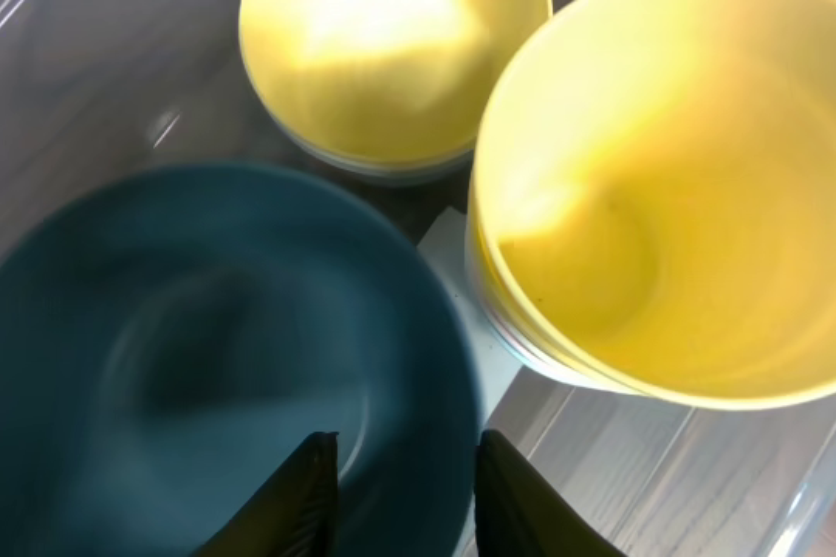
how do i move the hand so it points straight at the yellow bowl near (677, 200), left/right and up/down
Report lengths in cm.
8.3 cm to the right, 2.9 cm up
